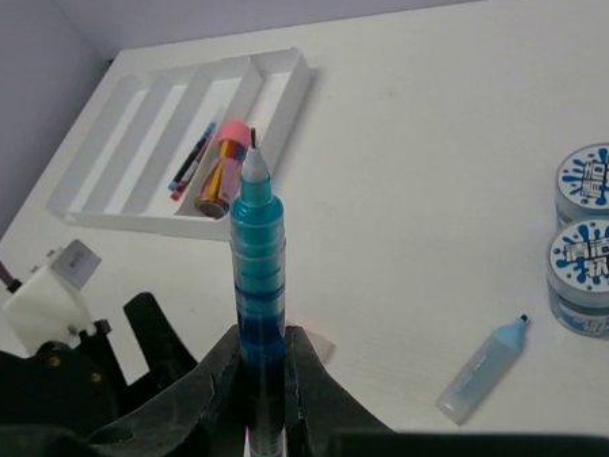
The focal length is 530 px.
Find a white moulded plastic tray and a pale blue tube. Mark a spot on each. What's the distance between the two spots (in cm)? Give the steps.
White moulded plastic tray: at (153, 117), depth ≈ 80.4 cm
Pale blue tube: at (494, 358), depth ≈ 41.6 cm
Offset across the image ≈ 47.2 cm
Depth offset = 80.4 − 41.6 = 38.8 cm
Straight-line distance = √(offset across the image² + depth offset²) = √(47.2² + 38.8²) = 61.1 cm
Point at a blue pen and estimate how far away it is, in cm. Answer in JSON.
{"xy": [255, 212], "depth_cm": 9.0}
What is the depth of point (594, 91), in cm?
50.6
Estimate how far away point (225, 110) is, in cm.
72.3
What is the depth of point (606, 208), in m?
0.374
